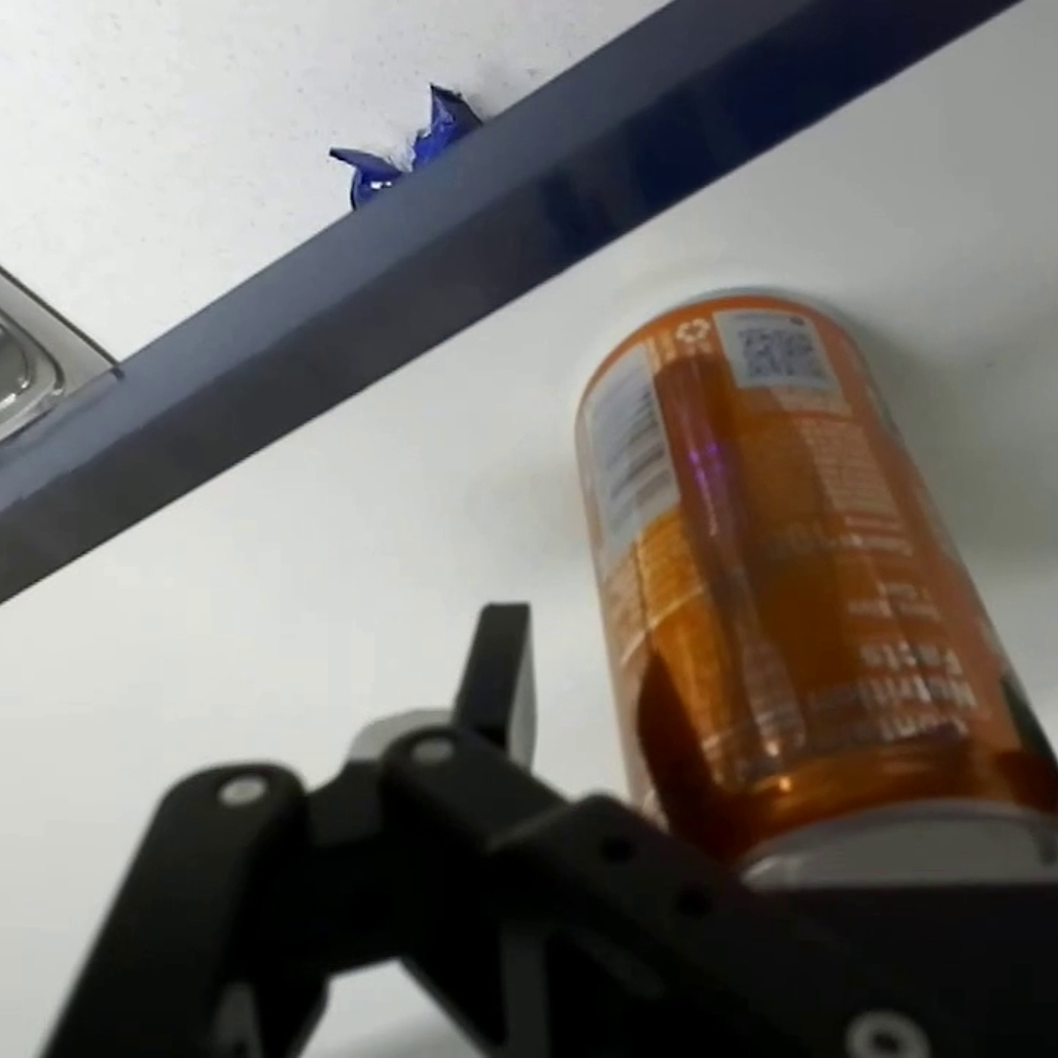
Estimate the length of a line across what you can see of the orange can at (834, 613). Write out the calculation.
Actual size ≈ 5.3 cm
Edges: (621, 717), (955, 555)
Apparent size = √((955 - 621)² + (717 - 555)²) = 371 px
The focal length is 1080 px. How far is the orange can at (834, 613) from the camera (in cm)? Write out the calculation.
Distance from the camera = focal length · actual size / apparent size = 1080 · 5.3 / 371 = 15.4 cm
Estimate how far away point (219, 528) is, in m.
0.204
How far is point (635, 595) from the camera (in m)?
0.155
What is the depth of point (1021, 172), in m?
0.177
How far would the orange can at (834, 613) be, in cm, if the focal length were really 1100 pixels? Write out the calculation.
Distance from the camera = focal length · actual size / apparent size = 1100 · 5.3 / 371 = 15.7 cm
